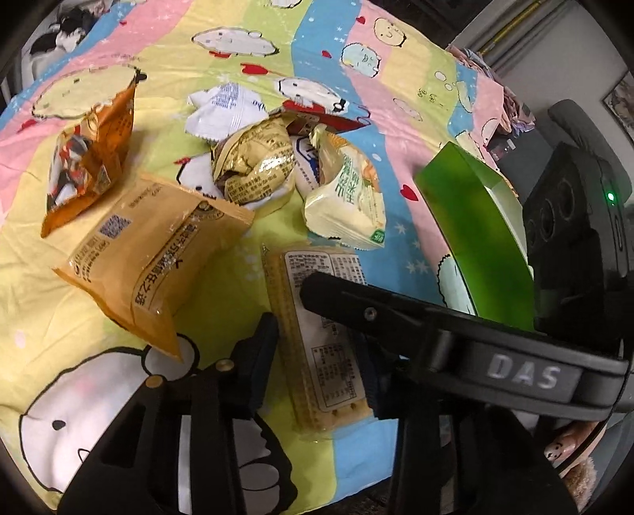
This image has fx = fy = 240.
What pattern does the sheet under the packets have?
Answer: It has pastel stripes with white cartoon characters and small red hearts.
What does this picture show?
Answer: A black gripper is reaching towards snack packets on a colourful cartoon sheet, with an open green box to the right.
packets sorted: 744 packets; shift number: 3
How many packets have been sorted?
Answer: 744 packets have been sorted.
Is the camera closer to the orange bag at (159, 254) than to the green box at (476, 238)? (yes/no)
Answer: Yes.
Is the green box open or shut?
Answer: Open
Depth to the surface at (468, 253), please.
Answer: 21.5 cm.
